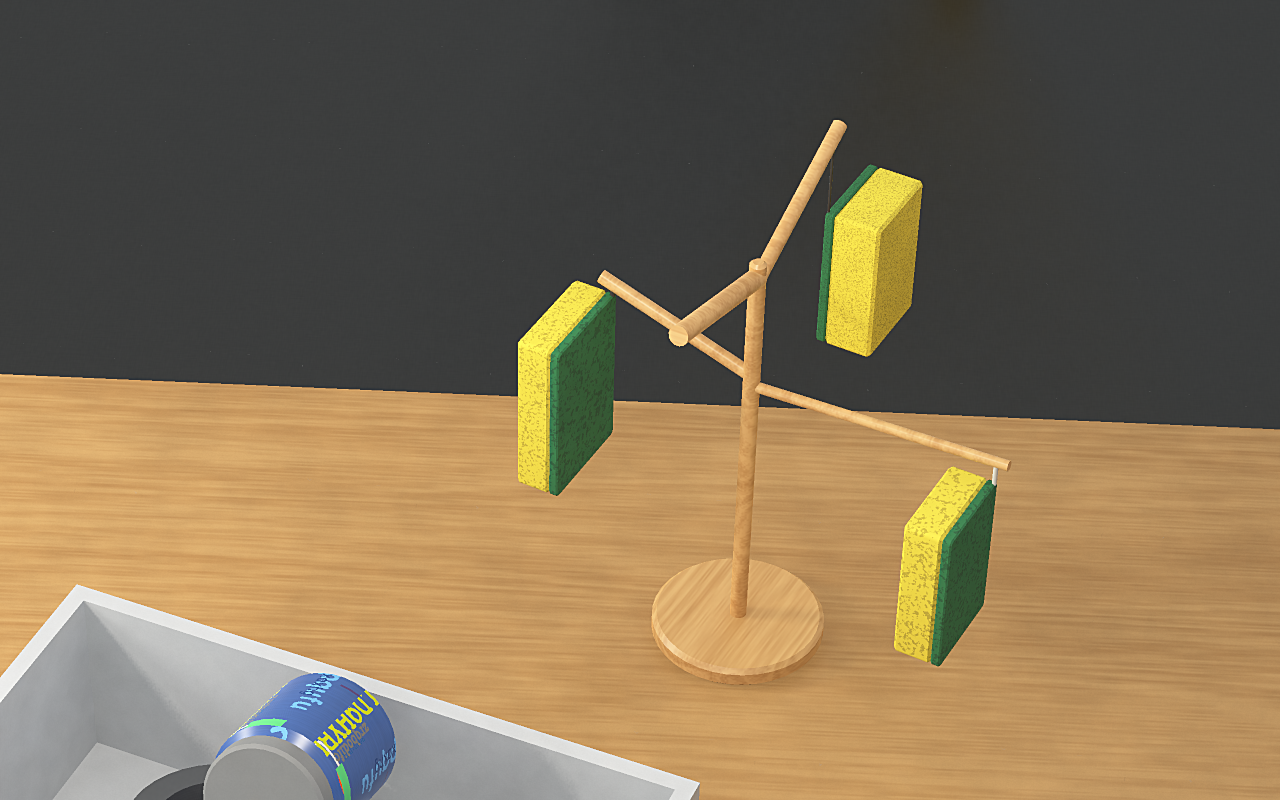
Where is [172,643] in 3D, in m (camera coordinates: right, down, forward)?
(-0.275, 0.143, 2.157)

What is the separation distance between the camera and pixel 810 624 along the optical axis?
232.3cm

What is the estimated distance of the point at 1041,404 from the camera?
13.031ft

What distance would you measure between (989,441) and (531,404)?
1.351 ft

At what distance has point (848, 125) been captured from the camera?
437.3cm

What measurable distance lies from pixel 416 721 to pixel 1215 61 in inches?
102.44

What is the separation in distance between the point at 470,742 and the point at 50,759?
267 millimetres

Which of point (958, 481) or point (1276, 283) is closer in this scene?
point (958, 481)

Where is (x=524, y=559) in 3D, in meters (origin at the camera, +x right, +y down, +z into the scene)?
(-0.075, 0.104, 2.385)

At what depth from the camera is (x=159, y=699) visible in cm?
219.2

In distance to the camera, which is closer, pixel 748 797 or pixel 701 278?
pixel 748 797

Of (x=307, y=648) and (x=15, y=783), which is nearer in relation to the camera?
(x=15, y=783)

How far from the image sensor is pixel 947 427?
2.501 metres

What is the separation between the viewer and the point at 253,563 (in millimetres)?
2375

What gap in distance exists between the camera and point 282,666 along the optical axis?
213.0cm

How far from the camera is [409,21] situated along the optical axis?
452.3 cm

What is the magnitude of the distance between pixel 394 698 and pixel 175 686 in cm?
15.2
